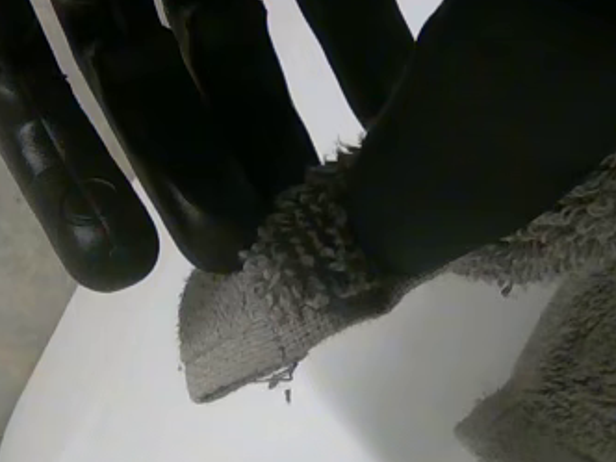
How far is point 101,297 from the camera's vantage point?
490 millimetres

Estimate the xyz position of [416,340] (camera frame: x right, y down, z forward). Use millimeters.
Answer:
(31, 32, 208)

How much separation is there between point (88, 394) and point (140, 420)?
3.72 inches

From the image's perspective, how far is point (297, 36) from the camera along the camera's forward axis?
416 millimetres

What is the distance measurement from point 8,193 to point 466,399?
1.418 feet

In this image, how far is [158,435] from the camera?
32.0cm

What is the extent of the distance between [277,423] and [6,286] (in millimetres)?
363

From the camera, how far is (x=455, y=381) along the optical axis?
7.38 inches

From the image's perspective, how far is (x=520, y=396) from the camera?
16.6cm

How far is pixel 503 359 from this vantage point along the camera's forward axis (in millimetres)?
177

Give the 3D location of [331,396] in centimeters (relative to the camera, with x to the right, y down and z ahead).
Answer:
(0.7, 5.3, 22.9)

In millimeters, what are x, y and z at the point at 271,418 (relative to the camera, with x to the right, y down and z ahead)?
(-13, 66, 251)

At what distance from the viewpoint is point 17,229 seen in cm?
53.2

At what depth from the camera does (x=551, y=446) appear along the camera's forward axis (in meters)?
0.154

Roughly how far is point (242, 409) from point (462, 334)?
0.353 ft

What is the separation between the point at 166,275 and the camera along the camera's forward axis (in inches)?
15.92
